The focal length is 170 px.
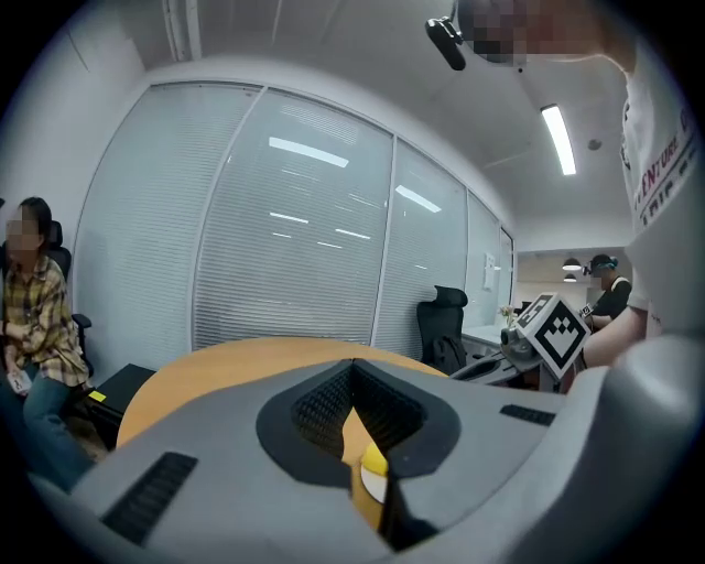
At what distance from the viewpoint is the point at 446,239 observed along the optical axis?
141.9 centimetres

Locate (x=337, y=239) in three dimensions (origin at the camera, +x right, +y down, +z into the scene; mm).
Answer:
(-85, -238, 981)

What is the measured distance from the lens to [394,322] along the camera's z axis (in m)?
1.174

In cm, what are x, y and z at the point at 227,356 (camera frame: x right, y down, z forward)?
(-46.4, 29.0, 50.3)

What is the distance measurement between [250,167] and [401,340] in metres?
1.533

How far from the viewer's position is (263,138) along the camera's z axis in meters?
0.762

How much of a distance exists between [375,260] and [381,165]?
739 mm

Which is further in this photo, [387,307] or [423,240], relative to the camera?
[423,240]

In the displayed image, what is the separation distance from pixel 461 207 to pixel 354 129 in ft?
4.409

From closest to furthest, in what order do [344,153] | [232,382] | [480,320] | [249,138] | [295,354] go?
[232,382] < [295,354] < [249,138] < [344,153] < [480,320]

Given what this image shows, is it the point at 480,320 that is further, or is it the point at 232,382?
the point at 480,320

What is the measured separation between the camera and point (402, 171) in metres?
1.189

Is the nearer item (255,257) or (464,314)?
(255,257)

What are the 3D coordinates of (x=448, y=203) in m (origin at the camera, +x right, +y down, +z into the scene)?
(0.977, -0.764, 1.449)

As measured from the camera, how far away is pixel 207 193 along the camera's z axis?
665 mm

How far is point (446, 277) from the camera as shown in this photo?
1.425 metres

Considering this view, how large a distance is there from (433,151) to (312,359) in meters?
2.094

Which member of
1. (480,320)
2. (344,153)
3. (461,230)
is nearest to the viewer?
(344,153)

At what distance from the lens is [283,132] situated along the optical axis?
2.653ft

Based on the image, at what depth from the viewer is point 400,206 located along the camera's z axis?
3.850 feet

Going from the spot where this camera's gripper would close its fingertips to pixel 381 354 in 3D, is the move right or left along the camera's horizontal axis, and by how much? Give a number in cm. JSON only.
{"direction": "right", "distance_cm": 14.3}

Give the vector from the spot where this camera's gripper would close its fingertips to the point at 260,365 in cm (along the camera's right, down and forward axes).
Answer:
(-33.3, 25.5, 40.0)

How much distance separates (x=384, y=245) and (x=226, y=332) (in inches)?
43.31

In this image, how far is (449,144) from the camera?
5.021ft

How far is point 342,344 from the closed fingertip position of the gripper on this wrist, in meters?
0.820

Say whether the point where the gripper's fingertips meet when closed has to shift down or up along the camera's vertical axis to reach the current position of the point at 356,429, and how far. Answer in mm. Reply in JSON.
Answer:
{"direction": "down", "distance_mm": 288}

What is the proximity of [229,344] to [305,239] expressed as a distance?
2.137 ft
